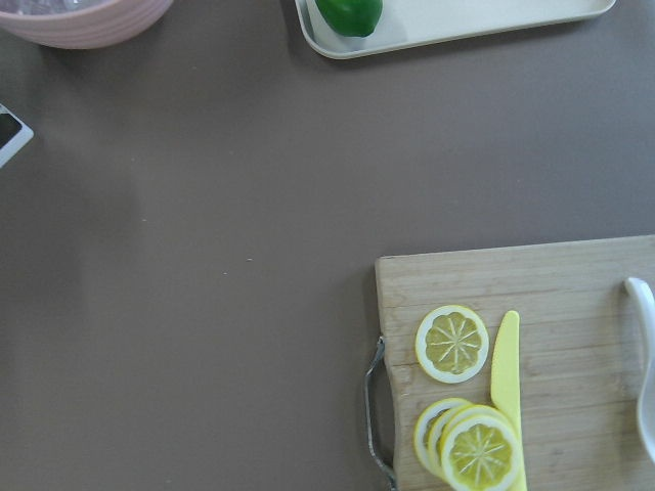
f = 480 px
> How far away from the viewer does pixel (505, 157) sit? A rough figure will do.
I'd estimate 43 cm.
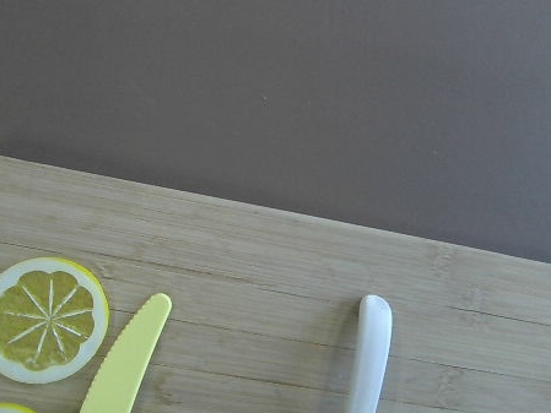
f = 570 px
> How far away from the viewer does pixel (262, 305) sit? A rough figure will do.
I'd estimate 30 cm.
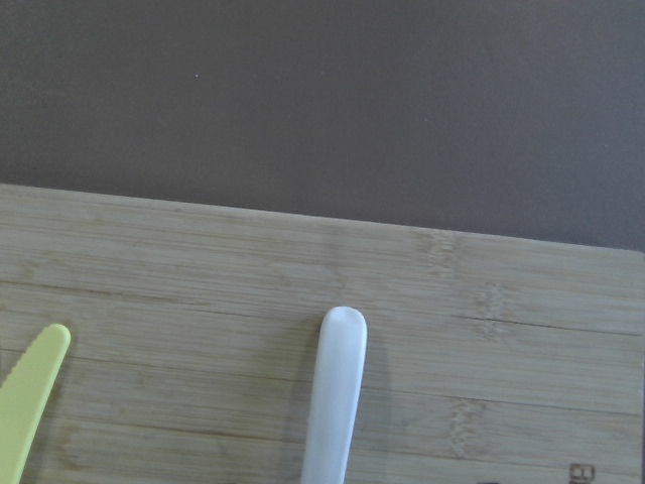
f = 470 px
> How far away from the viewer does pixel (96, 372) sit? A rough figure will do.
I'd estimate 18 cm.
